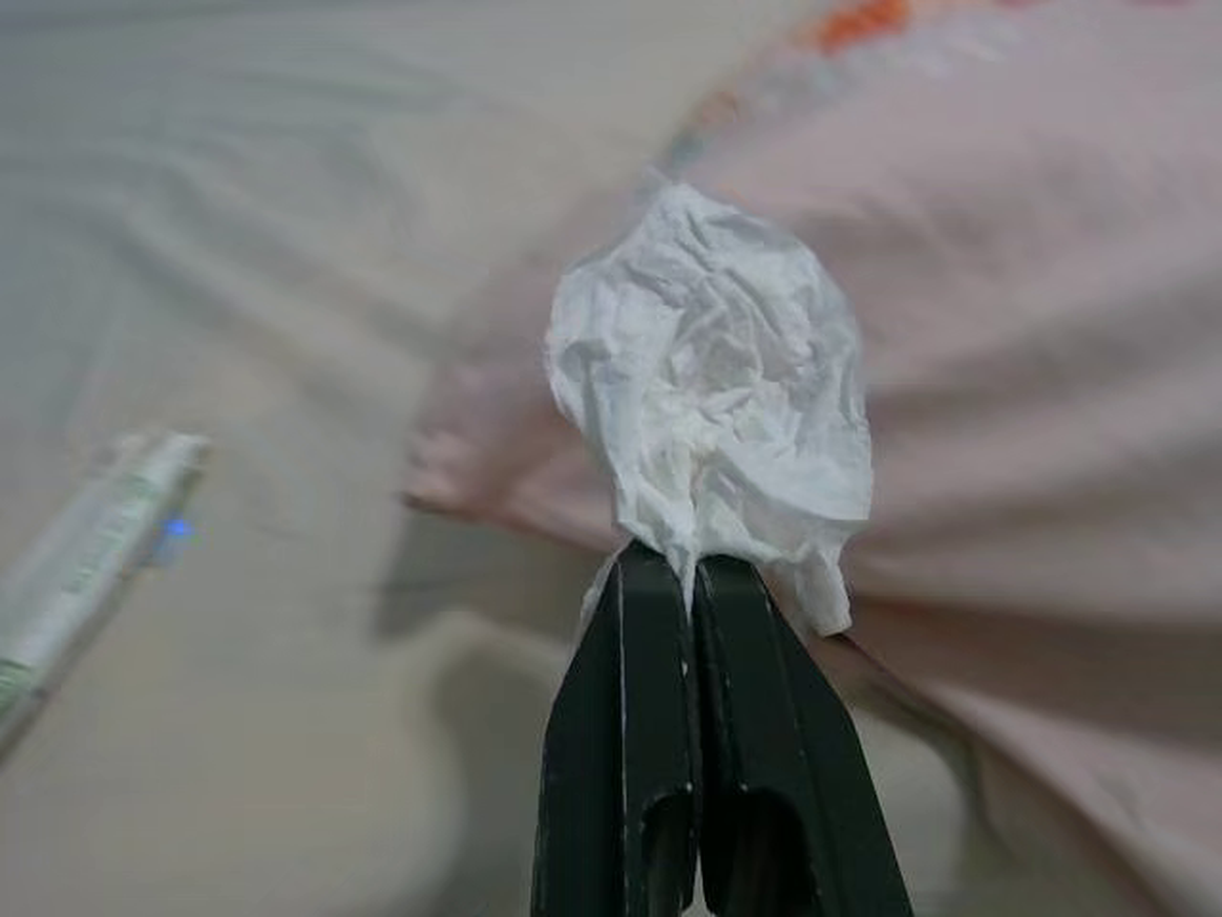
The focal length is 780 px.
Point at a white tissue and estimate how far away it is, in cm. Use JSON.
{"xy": [701, 339], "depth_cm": 11.9}
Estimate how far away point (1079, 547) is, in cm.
15.9
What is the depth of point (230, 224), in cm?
44.6
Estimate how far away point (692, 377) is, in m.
0.12
